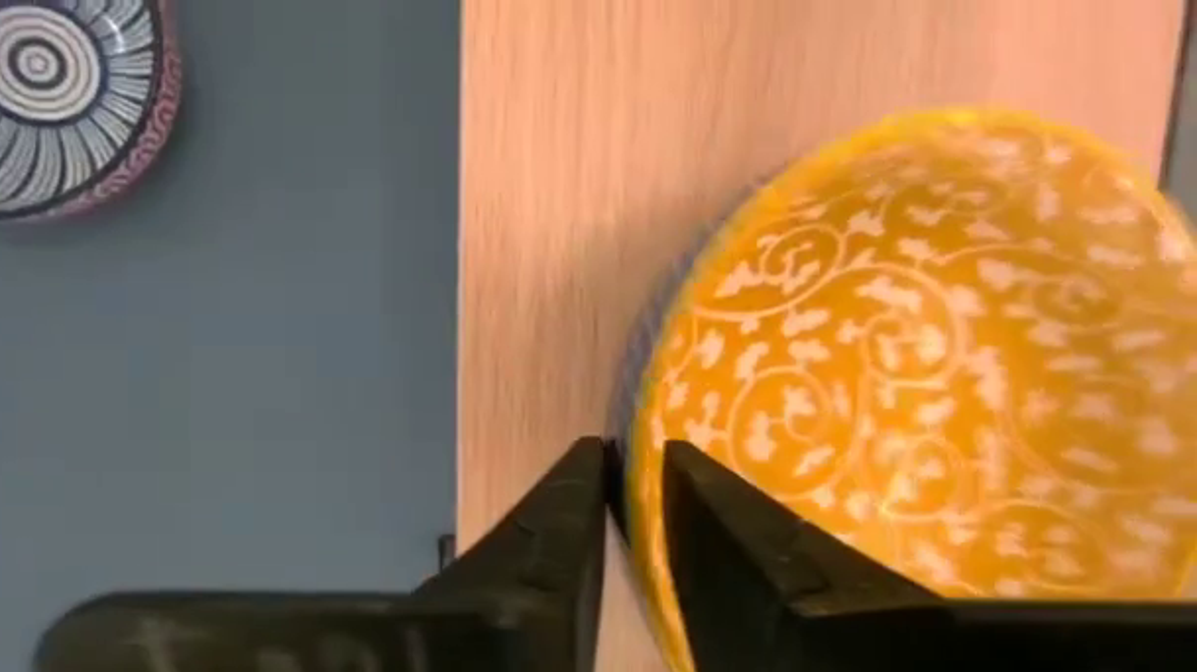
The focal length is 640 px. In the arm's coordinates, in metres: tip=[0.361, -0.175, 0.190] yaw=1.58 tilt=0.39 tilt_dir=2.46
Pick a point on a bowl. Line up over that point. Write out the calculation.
Bowl: pixel (59, 67)
Going straight down, the gripper lands at: (499, 376)
Gap right in the image ≈ -0.156 m
Gap up in the image ≈ 0.112 m
Image right, in the arm's axes = (cos(yaw), sin(yaw)) = (cos(1.58), sin(1.58)) = (-0.009, 1.000)
Image up, in the arm's axes = (-sin(yaw), cos(yaw)) = (-1.000, -0.009)
Move = gap right × image right + gap up × image up = -0.156 × (-0.009, 1.000) + 0.112 × (-1.000, -0.009) = (-0.111, -0.157) m
Goal = tip + move = (0.361, -0.175) + (-0.111, -0.157) = (0.250, -0.332) m
Distance to move = √((-0.111)² + (-0.157)²) = 0.192 m
Lined up before the move (within 0.02 m)? 0.192 ≥ 0.02, so no
